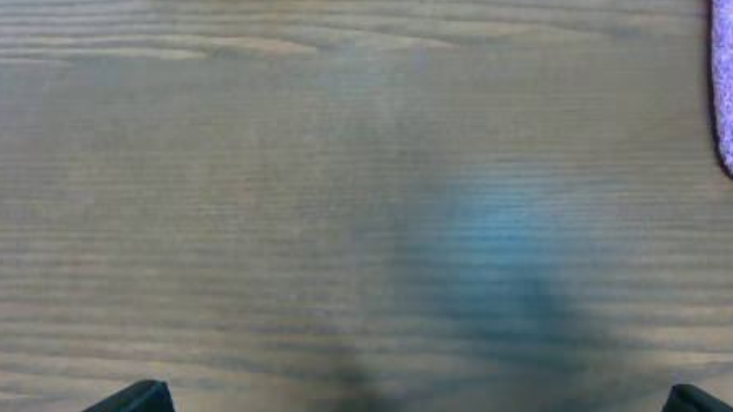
- Which one is closer up, pixel <52, 87> or pixel <636, 175>?
- pixel <636, 175>
- What's the depth of pixel <196, 197> in this frame, in centimeters? A rough figure will do.
- about 25 centimetres
- Which is closer to where the photo was taken from, pixel <481, 31> or pixel <235, 372>?
- pixel <235, 372>
- Work out how far pixel <616, 365> is from the camera's viewpoint. [centimeters] A rough figure will do.
- about 19 centimetres
- i need the depth for pixel <476, 87>
[centimeters] A rough figure will do.
- about 27 centimetres
- Quick check: how far is pixel <616, 365> from pixel <52, 87>, in centimeters? A rough figure will do.
- about 31 centimetres
